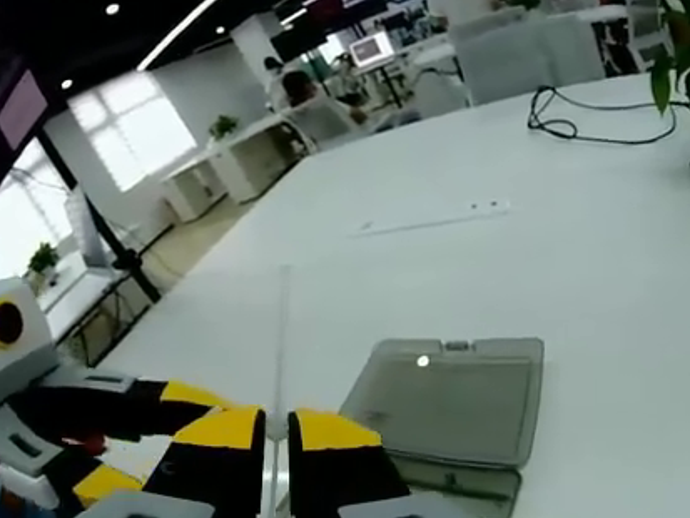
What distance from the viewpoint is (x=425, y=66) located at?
2358 millimetres

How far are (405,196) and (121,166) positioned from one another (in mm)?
5076

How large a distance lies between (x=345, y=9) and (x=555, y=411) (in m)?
2.781

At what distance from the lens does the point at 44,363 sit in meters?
0.144

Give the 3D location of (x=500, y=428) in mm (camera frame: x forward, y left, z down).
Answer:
(223, -120, 123)

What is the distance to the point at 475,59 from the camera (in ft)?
2.923

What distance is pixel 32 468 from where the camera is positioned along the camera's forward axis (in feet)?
0.267

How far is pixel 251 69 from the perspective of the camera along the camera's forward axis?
5491mm

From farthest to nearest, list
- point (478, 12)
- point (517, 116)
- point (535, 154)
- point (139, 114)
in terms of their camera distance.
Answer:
point (139, 114), point (478, 12), point (517, 116), point (535, 154)

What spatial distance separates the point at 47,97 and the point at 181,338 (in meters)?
0.566

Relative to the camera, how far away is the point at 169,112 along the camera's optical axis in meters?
4.919

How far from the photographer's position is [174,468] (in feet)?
0.204

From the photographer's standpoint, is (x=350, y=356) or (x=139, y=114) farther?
(x=139, y=114)

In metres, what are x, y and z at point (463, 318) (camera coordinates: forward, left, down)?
(0.364, -0.129, 0.063)

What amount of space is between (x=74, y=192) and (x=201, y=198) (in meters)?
4.252

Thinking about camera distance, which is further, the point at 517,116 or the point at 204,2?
the point at 204,2

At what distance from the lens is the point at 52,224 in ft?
11.322

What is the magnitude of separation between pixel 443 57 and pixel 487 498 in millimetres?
2721

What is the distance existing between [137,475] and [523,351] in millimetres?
449

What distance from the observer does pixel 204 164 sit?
14.904ft

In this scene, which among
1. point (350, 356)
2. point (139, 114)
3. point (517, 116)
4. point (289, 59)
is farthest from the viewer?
point (139, 114)

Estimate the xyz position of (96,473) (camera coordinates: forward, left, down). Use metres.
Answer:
(0.092, 0.090, 0.085)

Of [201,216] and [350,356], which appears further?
[201,216]
